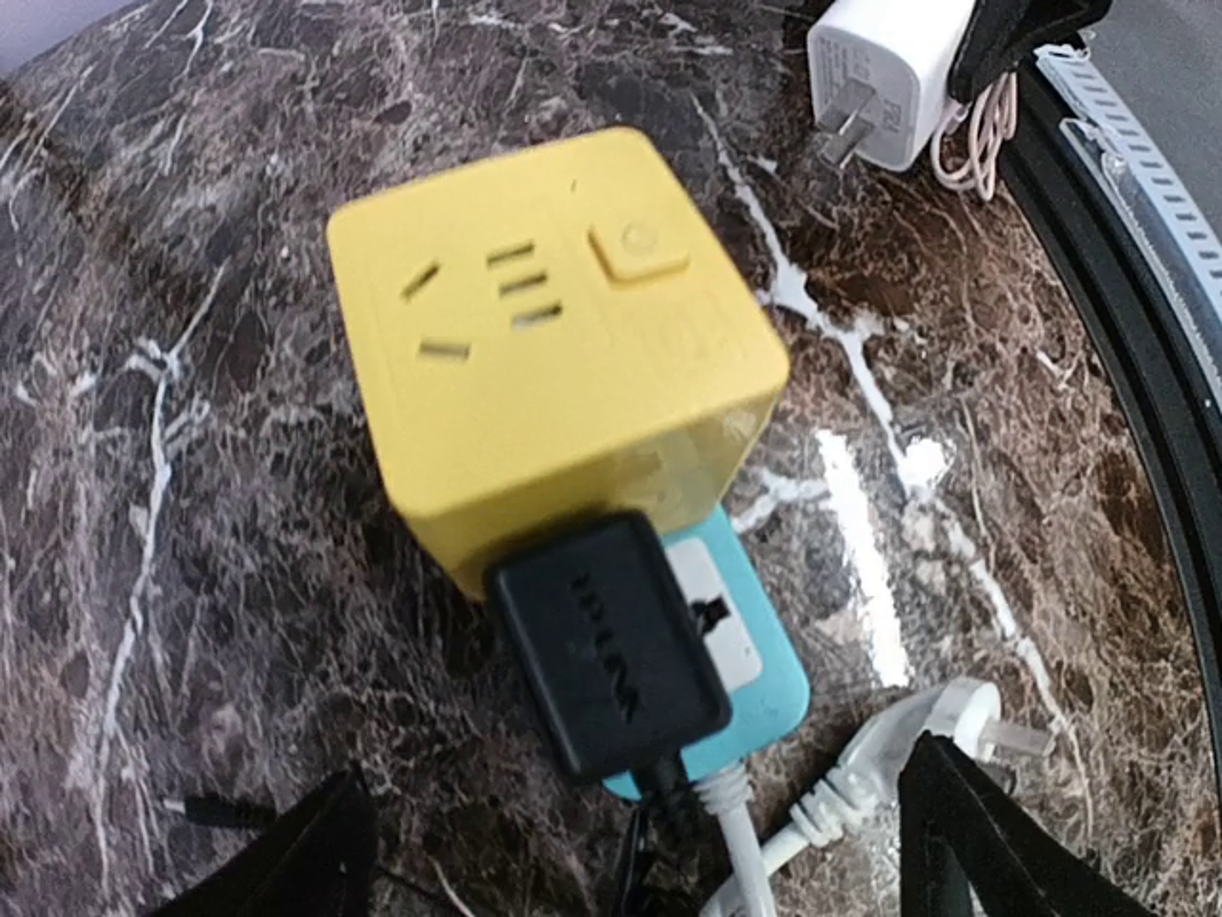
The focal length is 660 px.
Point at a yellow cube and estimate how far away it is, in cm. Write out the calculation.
Position in the image: (569, 358)
Endpoints: (370, 414), (747, 289)
Apparent span = sqrt((747 - 370)^2 + (414 - 289)^2) = 397 px
True span: about 5.8 cm
Depth = focal length * true span / apparent span = 660 * 5.8 / 397 = 9.6 cm
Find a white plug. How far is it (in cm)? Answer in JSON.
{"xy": [881, 52], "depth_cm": 10.1}
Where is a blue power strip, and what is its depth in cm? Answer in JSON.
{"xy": [749, 644], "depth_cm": 13.1}
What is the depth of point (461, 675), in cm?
16.2
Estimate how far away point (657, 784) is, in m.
0.084
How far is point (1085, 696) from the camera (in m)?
0.147
